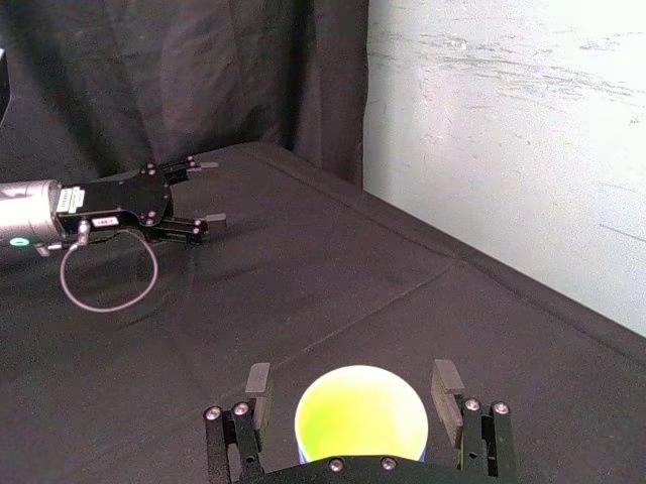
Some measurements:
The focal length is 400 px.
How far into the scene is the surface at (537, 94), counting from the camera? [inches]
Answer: About 24.3 in.
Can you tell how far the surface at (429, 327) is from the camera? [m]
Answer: About 0.380 m.
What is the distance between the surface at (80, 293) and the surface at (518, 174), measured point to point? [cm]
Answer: About 68.8 cm.
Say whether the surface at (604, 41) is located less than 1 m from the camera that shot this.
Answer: Yes.
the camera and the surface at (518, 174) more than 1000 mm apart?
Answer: No.
